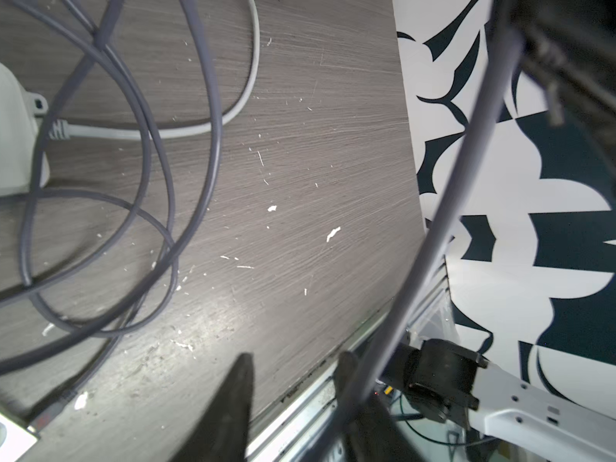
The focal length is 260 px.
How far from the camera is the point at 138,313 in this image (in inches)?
8.52

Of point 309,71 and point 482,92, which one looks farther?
point 309,71

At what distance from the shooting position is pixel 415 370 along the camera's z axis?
0.362 metres

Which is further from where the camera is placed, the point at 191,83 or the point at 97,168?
the point at 191,83

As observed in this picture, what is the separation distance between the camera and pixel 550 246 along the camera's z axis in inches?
20.31

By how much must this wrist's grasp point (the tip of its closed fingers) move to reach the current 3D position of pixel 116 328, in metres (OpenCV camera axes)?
(-0.153, 0.028, 0.109)

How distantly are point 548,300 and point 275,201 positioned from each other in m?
0.583

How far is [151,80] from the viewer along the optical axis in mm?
222

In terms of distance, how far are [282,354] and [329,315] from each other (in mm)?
90

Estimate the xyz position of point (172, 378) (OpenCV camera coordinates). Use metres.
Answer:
(-0.127, 0.129, 0.236)

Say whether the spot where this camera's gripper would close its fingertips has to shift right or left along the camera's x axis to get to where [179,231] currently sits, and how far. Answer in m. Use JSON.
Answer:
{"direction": "left", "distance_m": 0.117}

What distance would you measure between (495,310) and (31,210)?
2.571 feet

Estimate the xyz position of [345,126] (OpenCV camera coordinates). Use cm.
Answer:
(5.8, -15.7, 41.2)

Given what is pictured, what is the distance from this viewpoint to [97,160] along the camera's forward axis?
0.641 ft

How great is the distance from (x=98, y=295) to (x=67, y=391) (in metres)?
0.066

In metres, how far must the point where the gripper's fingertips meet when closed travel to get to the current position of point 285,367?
0.256

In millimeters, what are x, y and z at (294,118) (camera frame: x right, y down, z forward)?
(-19, -141, 339)

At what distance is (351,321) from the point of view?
1.368 feet

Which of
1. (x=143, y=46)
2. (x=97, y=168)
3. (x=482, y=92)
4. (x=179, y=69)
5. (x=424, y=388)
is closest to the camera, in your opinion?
(x=482, y=92)

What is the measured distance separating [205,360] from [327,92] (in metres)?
0.366

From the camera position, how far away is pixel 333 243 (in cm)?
38.9

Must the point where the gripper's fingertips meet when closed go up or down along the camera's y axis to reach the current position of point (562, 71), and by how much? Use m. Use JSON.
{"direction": "up", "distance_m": 0.085}

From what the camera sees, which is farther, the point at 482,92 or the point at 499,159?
the point at 499,159

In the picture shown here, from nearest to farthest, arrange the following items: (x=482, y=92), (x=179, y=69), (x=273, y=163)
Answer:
1. (x=482, y=92)
2. (x=179, y=69)
3. (x=273, y=163)

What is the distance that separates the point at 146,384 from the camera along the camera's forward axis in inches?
8.71

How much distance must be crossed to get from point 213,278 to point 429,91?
0.581 meters

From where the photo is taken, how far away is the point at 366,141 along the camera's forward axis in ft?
1.474
